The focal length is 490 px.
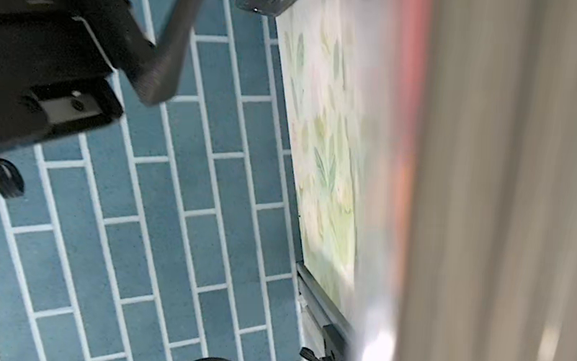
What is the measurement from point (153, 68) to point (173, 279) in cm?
45.6

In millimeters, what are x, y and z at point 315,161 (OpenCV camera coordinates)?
(28, -15, 478)

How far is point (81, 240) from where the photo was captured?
663 mm

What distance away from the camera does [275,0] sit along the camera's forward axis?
0.496 m

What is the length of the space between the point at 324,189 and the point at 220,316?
12.16 inches

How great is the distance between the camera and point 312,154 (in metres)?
0.494

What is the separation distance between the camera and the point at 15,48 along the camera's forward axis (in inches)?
9.93

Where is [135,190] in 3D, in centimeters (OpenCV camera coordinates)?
(-16.4, 1.8, 66.7)

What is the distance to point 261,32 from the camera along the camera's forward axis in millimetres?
674

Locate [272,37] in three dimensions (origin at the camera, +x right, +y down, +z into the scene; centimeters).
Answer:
(-0.9, -16.1, 67.6)

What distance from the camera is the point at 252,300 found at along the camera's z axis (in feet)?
2.270

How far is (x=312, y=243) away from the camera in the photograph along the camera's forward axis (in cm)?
55.7

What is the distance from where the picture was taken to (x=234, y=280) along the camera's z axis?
68.9 centimetres

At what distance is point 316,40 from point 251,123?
0.271m

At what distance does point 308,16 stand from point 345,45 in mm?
113

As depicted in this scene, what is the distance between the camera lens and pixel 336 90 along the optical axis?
1.213 ft
